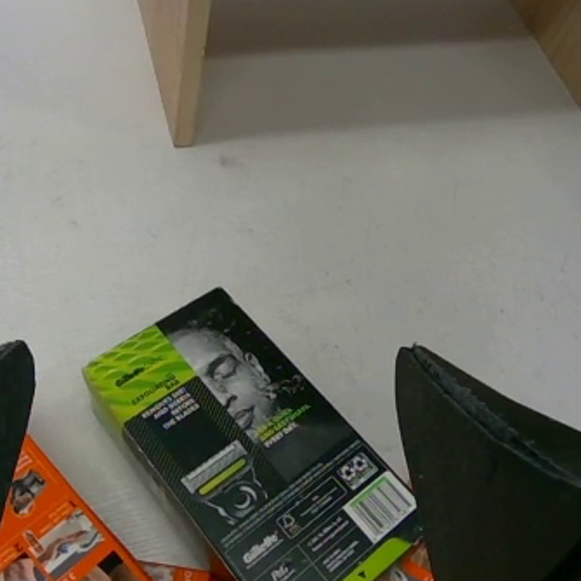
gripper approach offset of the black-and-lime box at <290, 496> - 1.9 inches
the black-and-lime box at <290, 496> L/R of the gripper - Right
